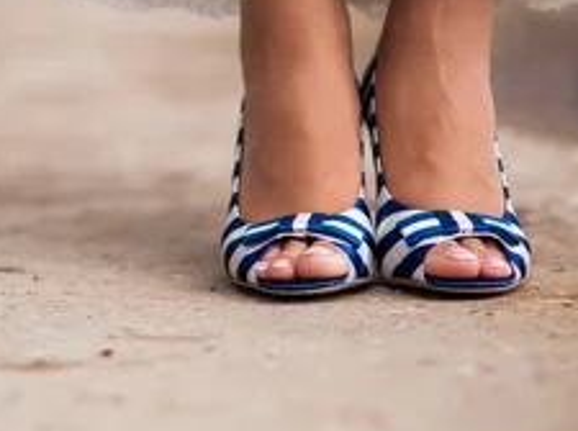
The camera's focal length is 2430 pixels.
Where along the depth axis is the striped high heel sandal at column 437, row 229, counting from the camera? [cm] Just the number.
137.7
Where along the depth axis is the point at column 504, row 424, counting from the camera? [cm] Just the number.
115.2
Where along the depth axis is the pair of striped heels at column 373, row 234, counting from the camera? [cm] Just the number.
140.8
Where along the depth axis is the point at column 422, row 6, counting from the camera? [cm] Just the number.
141.5
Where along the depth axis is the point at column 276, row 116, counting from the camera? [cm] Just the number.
140.6
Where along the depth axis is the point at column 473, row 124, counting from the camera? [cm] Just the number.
141.1
